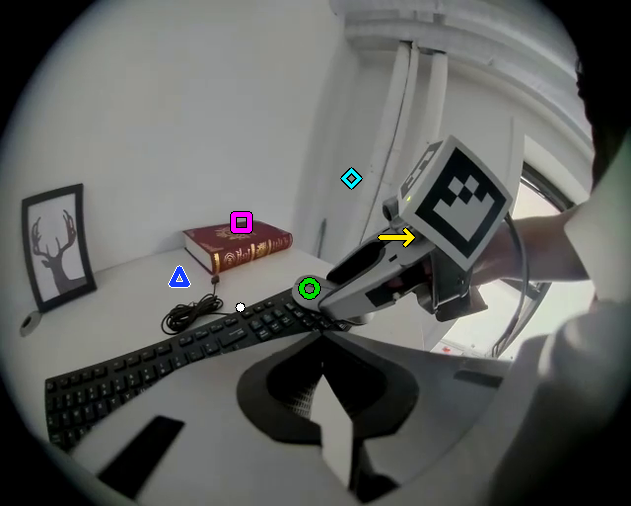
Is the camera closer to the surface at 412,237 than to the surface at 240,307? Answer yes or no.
Yes.

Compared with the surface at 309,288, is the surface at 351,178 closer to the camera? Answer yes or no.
No.

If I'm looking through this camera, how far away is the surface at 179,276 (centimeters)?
Around 22.9cm.

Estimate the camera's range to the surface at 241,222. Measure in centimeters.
Around 45.9cm.

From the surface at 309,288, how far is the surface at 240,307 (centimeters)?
Around 12.9cm.

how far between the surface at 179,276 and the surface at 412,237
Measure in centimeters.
Around 37.2cm.

